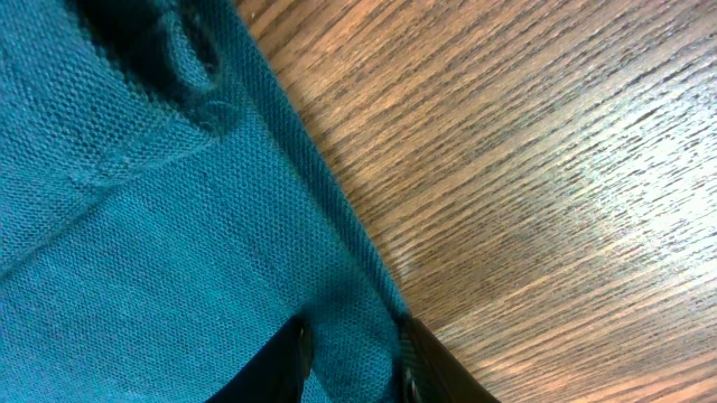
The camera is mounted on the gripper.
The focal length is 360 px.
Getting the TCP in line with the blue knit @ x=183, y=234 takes 4.3 cm left and 2.5 cm up.
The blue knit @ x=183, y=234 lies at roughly 9.1 cm from the camera.
